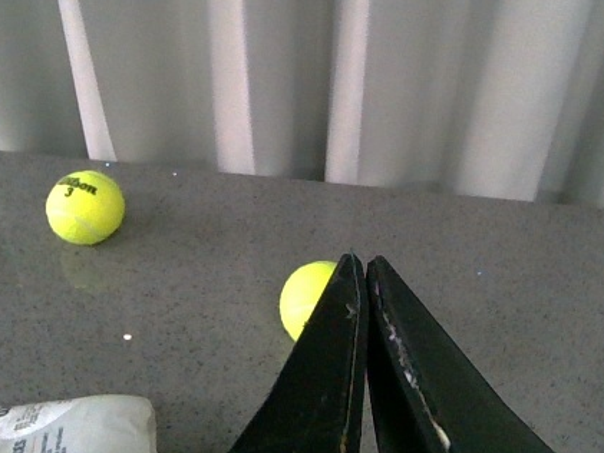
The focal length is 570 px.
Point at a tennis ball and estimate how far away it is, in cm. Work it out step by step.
Pixel: (85, 204)
Opposite edges: (46, 207), (124, 207)
Size in pixels = 124 − 46 = 78 px
True size ≈ 6.7 cm
Depth = focal length × true size ÷ size in pixels = 570 × 6.7 ÷ 78 = 49.0 cm
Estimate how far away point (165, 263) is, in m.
0.529
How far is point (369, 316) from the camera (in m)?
0.086
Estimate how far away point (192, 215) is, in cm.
59.1
